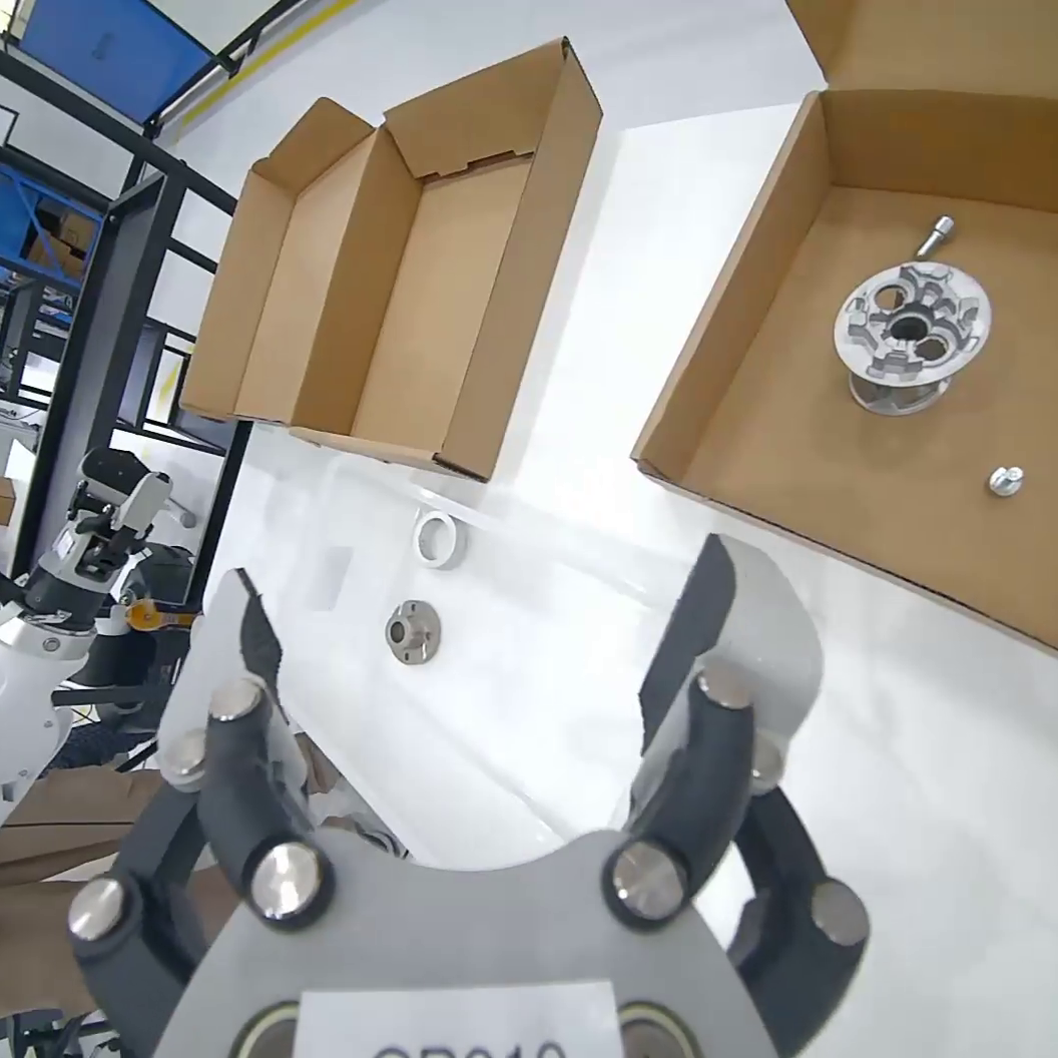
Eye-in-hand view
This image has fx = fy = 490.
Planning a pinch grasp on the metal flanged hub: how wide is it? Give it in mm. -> Approx. 48 millimeters
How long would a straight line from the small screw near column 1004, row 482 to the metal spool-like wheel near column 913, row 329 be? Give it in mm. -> Approx. 85 millimeters
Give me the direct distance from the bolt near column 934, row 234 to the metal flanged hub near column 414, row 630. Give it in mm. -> Approx. 419 millimeters
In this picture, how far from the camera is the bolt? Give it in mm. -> Approx. 232 millimeters
